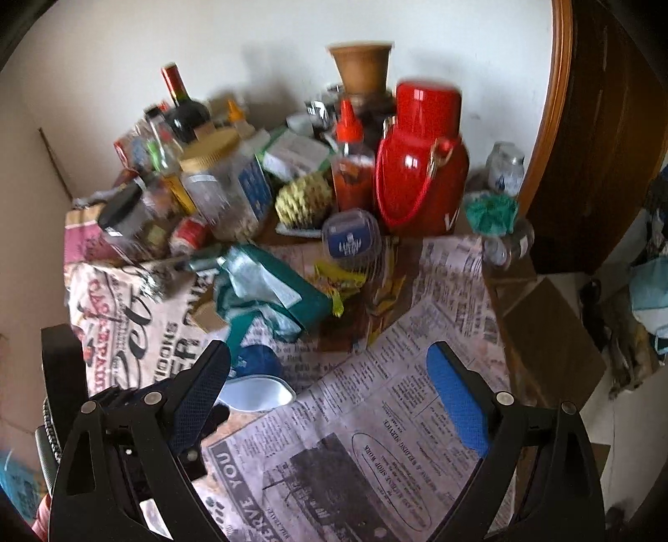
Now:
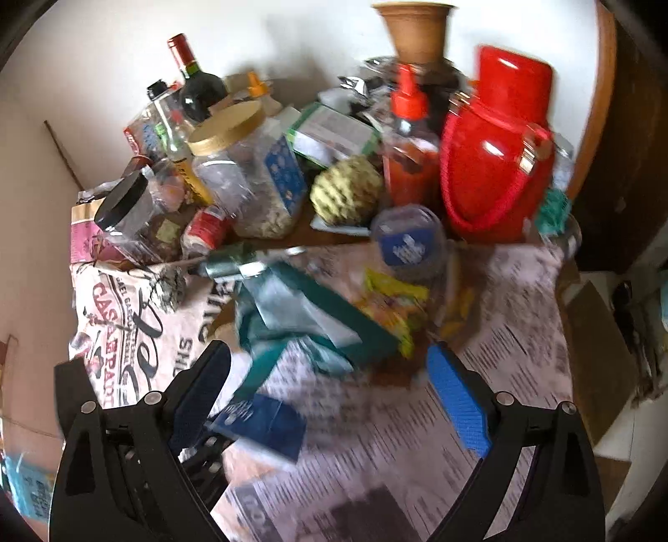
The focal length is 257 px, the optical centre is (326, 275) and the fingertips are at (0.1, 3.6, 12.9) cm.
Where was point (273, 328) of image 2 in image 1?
[243, 297]
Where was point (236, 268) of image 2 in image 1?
[215, 262]
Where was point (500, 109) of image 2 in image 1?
[413, 130]
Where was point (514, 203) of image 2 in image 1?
[423, 202]
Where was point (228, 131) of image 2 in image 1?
[210, 153]
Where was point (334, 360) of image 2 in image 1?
[289, 327]
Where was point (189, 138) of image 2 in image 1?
[179, 157]
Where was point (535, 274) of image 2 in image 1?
[462, 261]
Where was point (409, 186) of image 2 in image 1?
[351, 195]
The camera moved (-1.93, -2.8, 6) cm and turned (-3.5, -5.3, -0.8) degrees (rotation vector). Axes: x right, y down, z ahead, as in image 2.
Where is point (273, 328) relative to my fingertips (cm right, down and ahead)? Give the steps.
Same point in image 1: (243, 297)
Lens distortion: small
Corrected for the turn = (243, 297) rotated by (3.5, 5.3, 0.8) degrees = (269, 280)
Parallax in y = 280 - 328 = -48 px
Pixels from centre = 280 - 275 = 5 px
Depth = (focal length * move down - pixels from centre * move ahead) / parallax = (257 * (-2.8) - 5 * 6) / (-48) = (-719.6 - 30) / (-48) = -749.6 / (-48) = 15.6 cm
Right of the camera = (x - centre x) * depth / focal length = (273 - 326) * 15.6 / 257 = -3.2 cm
Down from the camera = (y - centre y) * depth / focal length = (328 - 275) * 15.6 / 257 = 3.2 cm
From the fingertips = (right, down, depth) - fingertips = (-3.2, 3.2, 15.6) - (0.1, 3.6, 12.9) = (-3.3, -0.4, 2.7) cm
Between the fingers? no
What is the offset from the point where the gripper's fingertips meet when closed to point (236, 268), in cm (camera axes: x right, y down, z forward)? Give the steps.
Same point in image 1: (215, 262)
Lens distortion: too large to triangulate
Depth by eye ~ 25.0 cm
Right of the camera ~ -9.1 cm
Down from the camera ~ -0.7 cm
From the fingertips = (right, down, depth) - fingertips = (-9.1, -0.7, 25.0) - (0.1, 3.6, 12.9) = (-9.2, -4.3, 12.1) cm
Between the fingers? no
